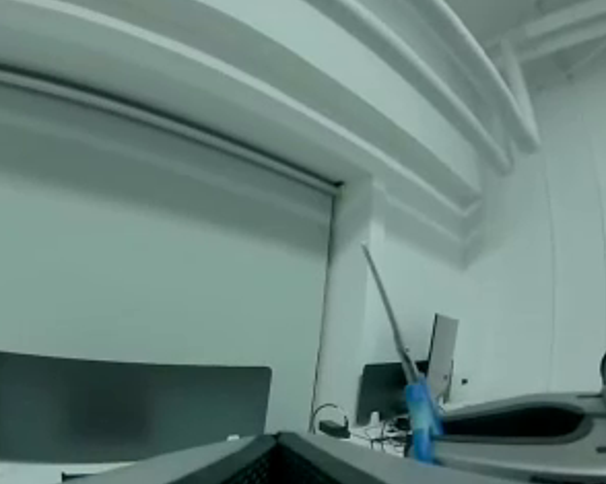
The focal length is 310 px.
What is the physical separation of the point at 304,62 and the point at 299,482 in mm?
1240

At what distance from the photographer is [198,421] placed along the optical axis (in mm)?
688

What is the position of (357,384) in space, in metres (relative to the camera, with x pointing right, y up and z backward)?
(0.221, -0.555, -1.134)

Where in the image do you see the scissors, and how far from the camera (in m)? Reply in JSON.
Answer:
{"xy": [419, 408], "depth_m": 0.140}

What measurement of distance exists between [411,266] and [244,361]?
962 millimetres

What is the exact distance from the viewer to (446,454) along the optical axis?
0.117 m

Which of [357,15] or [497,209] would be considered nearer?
[357,15]

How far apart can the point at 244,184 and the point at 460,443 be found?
117.0cm

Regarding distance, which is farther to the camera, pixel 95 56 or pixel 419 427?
pixel 95 56

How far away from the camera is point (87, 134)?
0.862 meters

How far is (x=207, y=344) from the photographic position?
3.279 feet

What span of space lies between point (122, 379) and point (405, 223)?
54.96 inches

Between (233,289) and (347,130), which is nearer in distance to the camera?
(233,289)

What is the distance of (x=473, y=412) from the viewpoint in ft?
0.512

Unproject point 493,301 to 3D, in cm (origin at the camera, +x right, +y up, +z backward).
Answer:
(120.3, -34.9, -177.8)

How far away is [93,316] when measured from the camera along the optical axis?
31.20 inches

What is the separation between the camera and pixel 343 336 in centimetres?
124.7

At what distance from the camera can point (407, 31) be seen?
1.691 m
